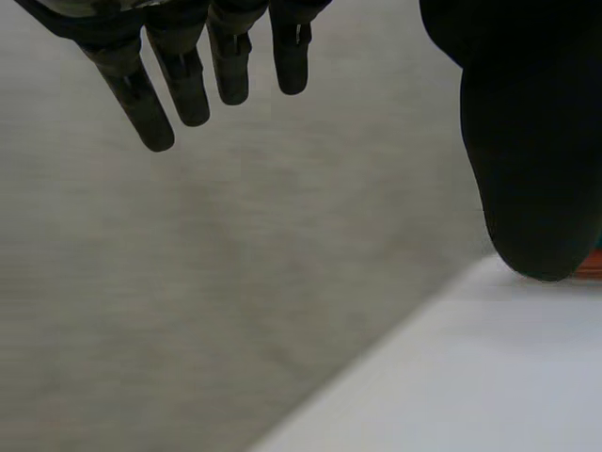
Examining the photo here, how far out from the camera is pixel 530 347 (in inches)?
20.43

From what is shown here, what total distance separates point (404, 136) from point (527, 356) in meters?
0.557

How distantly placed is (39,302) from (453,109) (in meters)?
1.005

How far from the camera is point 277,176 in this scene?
71.2 centimetres

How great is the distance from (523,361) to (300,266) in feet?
1.254

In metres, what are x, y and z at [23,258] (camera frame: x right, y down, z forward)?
(-0.387, 0.041, 0.508)

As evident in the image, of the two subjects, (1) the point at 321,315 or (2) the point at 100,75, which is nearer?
(2) the point at 100,75

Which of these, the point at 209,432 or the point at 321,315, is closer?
the point at 209,432

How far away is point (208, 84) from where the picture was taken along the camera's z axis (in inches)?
26.63

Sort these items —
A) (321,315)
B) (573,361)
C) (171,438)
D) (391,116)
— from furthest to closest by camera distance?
(391,116) > (321,315) > (171,438) > (573,361)

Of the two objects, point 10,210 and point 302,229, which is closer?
point 10,210

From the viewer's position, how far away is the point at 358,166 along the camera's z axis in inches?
31.78

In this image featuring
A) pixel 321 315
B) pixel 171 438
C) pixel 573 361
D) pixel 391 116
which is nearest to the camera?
pixel 573 361

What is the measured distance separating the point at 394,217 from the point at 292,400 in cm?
43.6

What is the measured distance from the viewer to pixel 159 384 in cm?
55.9

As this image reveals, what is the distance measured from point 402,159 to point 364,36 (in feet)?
1.023

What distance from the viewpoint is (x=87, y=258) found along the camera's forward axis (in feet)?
1.783

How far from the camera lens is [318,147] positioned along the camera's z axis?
2.518 feet

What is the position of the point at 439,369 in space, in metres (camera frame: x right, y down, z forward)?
(0.216, 0.220, 0.576)

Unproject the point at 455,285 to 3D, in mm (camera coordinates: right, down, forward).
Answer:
(365, 135, 875)

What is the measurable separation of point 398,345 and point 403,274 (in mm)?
157

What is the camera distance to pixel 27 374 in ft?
1.605

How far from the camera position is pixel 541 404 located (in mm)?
415
